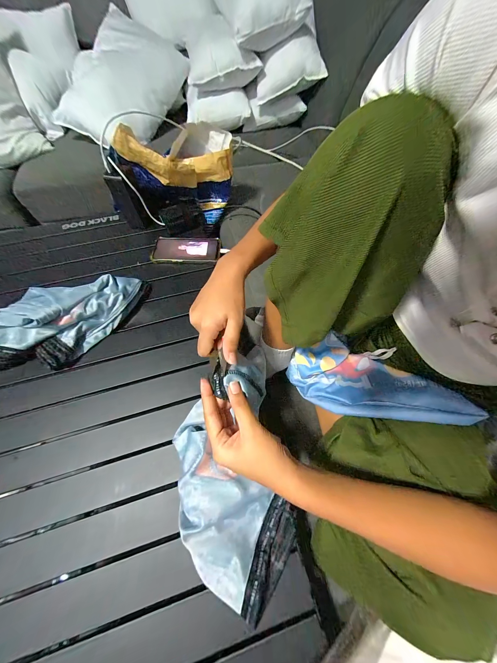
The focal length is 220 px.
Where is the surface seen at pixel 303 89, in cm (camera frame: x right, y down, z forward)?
(20.8, -91.6, 82.5)

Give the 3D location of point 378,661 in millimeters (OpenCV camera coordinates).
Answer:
(149, 379, 251)

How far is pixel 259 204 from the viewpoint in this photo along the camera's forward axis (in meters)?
0.697

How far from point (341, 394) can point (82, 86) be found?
1430 millimetres

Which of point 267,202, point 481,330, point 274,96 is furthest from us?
point 274,96

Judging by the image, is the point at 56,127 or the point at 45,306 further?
the point at 56,127

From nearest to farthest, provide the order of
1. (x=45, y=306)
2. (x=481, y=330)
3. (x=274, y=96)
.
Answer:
(x=481, y=330), (x=45, y=306), (x=274, y=96)

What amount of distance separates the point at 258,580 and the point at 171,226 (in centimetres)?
68.8

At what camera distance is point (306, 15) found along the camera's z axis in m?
0.692

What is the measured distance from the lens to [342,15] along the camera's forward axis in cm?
74.1

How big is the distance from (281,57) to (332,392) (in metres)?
1.132

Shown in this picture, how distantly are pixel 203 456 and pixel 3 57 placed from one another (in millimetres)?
1385

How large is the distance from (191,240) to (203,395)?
443 mm

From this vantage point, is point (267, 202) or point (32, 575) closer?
point (32, 575)

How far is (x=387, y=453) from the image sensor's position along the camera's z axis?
0.286 m

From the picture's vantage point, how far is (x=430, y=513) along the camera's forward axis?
214 millimetres

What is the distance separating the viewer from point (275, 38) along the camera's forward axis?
0.718 metres

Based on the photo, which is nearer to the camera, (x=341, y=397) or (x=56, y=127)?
(x=341, y=397)

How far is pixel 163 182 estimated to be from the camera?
21.78 inches

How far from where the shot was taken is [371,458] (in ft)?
0.944

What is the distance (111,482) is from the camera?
1.075ft

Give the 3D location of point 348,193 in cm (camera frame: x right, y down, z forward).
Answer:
(8.8, -12.1, 19.2)

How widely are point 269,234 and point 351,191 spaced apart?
3.22 inches
